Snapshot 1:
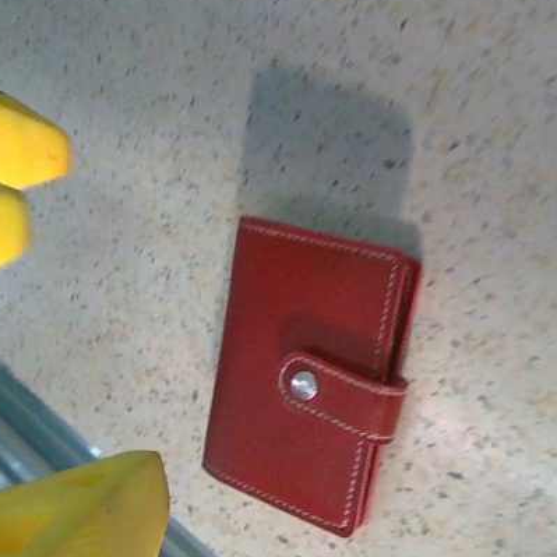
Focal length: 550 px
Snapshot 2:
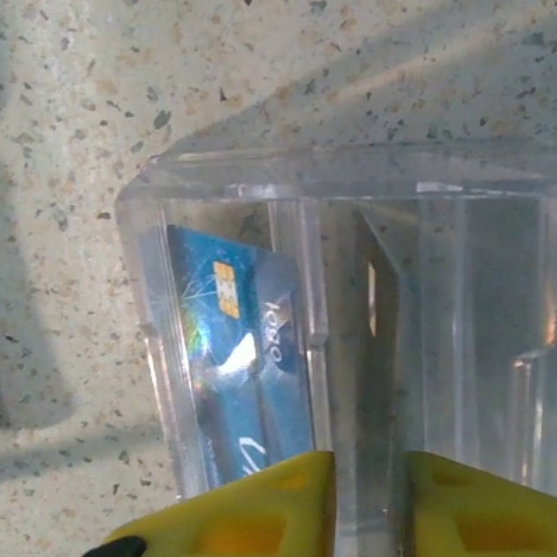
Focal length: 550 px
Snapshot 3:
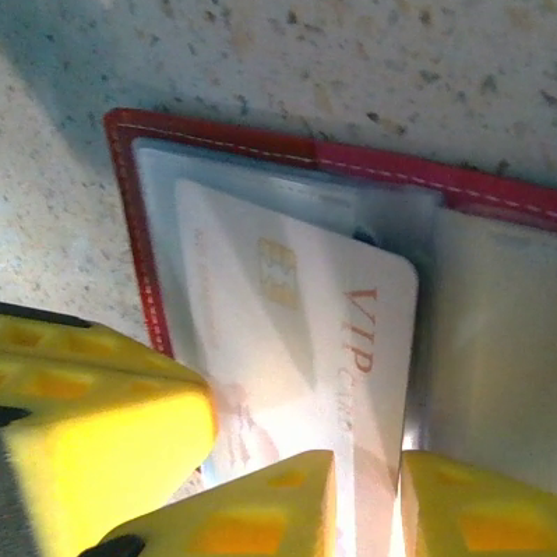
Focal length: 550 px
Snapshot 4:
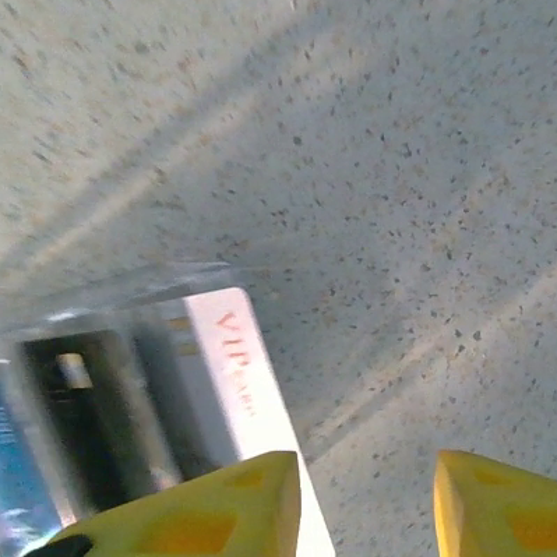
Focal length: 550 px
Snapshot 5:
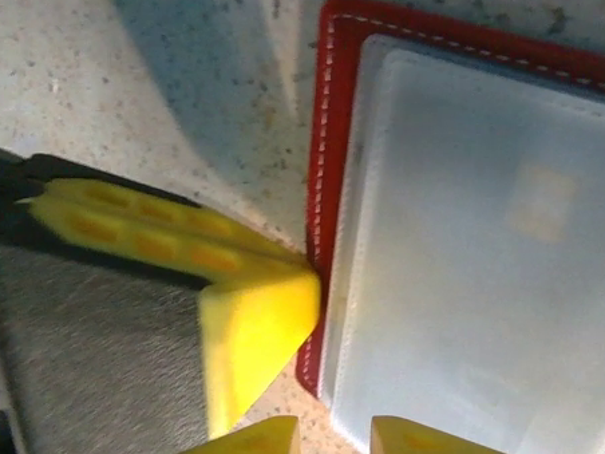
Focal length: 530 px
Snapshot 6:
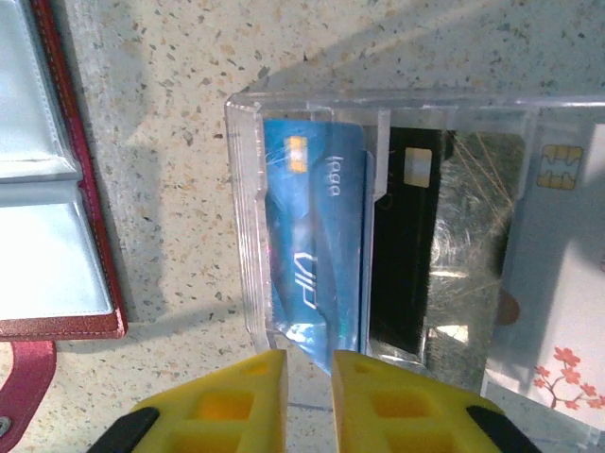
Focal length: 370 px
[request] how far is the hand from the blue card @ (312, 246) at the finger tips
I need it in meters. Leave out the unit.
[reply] 0.042
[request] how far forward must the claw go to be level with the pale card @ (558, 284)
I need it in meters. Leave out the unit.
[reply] 0.017
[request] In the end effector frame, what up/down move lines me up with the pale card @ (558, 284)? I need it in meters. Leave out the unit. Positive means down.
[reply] -0.013
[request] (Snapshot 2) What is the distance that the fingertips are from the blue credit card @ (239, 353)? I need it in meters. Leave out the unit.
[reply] 0.038
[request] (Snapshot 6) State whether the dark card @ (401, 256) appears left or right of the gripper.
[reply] right
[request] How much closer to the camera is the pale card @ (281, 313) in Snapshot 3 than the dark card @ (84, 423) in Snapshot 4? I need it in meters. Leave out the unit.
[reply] 0.054
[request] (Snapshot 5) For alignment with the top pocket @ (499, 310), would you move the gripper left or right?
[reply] right
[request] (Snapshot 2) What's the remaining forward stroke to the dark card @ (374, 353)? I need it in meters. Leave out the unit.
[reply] 0.044
